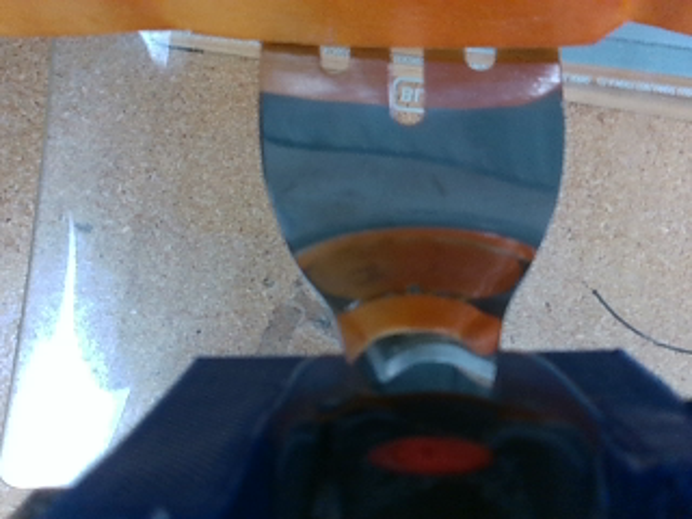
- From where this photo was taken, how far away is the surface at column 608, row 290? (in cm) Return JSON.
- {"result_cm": 28.2}
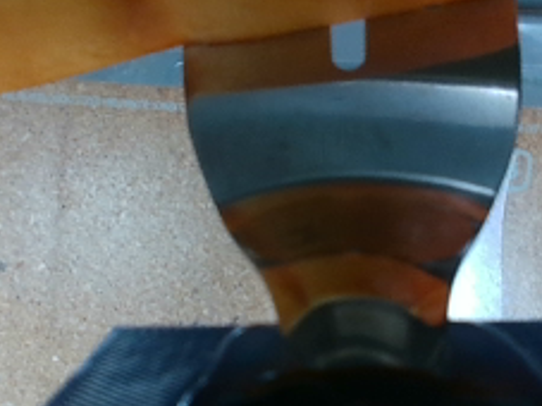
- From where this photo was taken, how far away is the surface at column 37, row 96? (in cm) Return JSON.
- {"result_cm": 26.2}
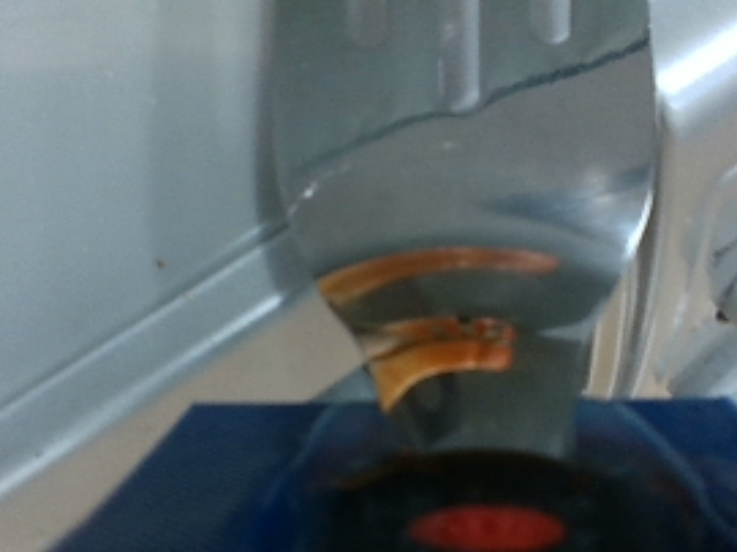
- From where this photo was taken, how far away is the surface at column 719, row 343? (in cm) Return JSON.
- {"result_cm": 20.5}
